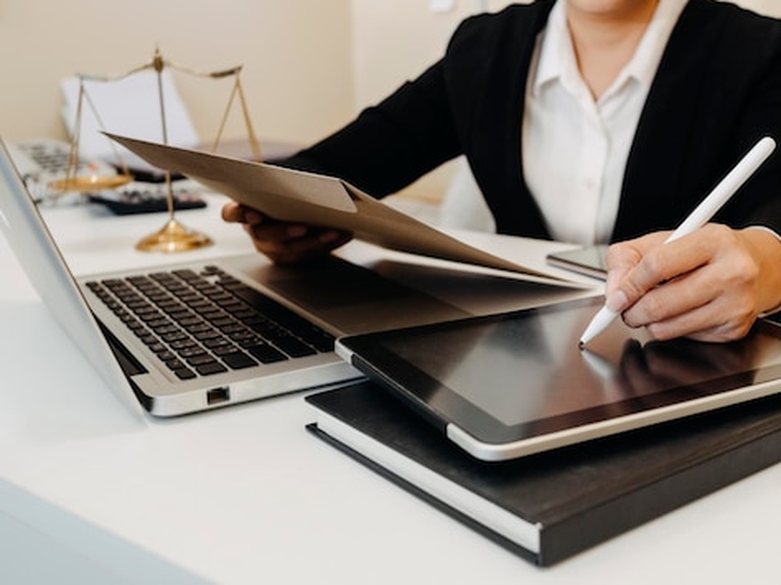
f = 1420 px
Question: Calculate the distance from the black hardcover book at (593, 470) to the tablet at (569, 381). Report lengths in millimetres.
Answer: Approx. 81 mm

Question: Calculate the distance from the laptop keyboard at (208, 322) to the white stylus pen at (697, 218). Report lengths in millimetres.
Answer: Approx. 301 mm

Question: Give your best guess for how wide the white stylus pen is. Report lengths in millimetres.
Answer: Approx. 10 mm

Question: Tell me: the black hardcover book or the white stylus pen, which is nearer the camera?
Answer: The black hardcover book

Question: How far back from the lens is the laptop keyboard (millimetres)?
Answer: Approx. 861 mm

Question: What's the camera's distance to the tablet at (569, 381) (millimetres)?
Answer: Approx. 707 mm

